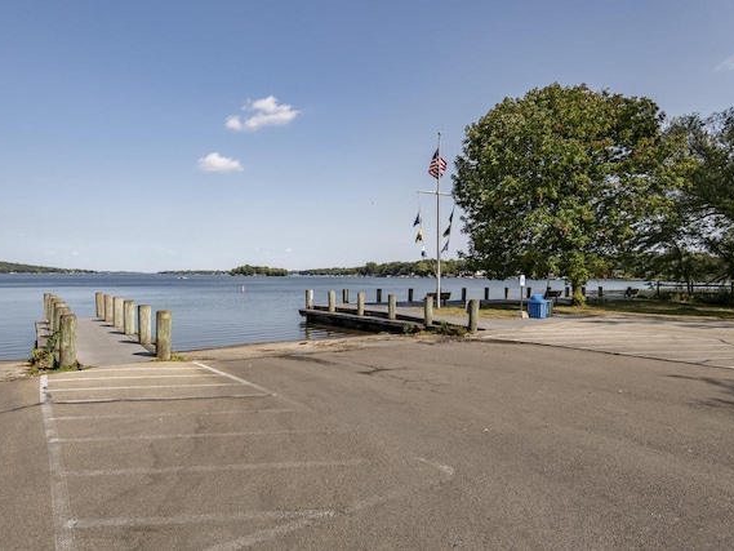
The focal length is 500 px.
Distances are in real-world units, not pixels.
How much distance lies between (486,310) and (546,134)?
9574mm

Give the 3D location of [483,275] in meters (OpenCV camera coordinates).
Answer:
(6.91, 0.01, 29.75)

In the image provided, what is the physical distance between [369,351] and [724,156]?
2816 centimetres

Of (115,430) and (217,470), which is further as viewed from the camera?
(115,430)

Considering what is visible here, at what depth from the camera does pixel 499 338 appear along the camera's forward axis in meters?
15.5

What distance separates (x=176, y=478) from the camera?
15.3 feet

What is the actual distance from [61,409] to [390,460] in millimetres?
4979

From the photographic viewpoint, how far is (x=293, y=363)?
11.5 meters

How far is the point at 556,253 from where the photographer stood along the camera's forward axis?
2647 cm

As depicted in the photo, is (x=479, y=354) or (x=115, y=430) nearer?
(x=115, y=430)

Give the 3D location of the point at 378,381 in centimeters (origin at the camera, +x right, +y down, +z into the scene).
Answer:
(21, 198, 929)

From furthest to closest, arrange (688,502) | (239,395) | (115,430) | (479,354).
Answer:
1. (479,354)
2. (239,395)
3. (115,430)
4. (688,502)

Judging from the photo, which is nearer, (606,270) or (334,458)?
(334,458)

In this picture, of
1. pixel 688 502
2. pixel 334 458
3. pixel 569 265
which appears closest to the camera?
pixel 688 502

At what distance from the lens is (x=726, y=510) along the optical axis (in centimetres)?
403

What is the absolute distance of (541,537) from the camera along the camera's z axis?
11.8 ft

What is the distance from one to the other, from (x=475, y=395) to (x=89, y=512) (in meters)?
5.70

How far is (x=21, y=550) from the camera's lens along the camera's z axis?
3.37 metres

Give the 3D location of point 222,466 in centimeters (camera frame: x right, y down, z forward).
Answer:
(-146, 192, 497)

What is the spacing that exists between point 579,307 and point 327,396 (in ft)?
77.7

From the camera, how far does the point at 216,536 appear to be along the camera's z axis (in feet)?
11.8

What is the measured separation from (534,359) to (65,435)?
372 inches

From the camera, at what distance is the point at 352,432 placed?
6.03 metres
